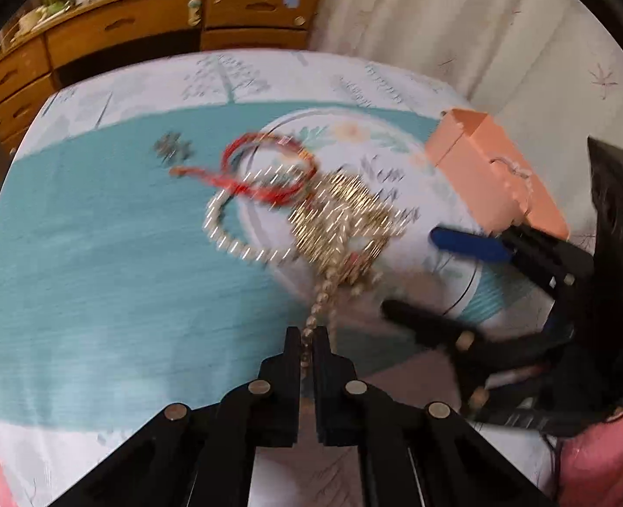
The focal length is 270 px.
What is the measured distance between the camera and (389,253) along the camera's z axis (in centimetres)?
16.8

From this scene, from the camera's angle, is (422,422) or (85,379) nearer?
(422,422)

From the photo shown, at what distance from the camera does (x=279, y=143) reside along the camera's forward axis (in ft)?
0.608

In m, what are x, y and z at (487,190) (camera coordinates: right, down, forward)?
(0.152, -0.056, 0.191)

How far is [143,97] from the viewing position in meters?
0.186

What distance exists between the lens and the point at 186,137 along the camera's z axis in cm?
17.2

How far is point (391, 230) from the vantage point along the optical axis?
17.6 cm

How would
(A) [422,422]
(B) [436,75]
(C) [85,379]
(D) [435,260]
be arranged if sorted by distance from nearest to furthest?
1. (A) [422,422]
2. (C) [85,379]
3. (D) [435,260]
4. (B) [436,75]

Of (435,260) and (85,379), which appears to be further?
(435,260)

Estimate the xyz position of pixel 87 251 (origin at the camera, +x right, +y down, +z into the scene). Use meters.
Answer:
(-0.133, -0.003, 0.118)

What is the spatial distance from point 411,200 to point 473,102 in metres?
0.427

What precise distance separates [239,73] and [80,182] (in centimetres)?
19.1

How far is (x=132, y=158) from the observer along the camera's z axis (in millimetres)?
153

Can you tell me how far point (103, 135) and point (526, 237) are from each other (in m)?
0.333

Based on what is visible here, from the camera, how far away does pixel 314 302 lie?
141mm

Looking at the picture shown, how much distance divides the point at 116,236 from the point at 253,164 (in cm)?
10.2

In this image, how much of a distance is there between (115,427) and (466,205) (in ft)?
1.000

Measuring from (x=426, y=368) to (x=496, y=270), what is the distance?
0.120m

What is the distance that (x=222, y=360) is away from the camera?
0.116m

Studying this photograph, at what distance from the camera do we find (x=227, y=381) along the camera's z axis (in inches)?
4.43

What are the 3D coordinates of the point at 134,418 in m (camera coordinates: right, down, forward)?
(-0.086, 0.079, 0.090)

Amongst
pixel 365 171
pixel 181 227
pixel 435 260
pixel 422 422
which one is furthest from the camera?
pixel 365 171
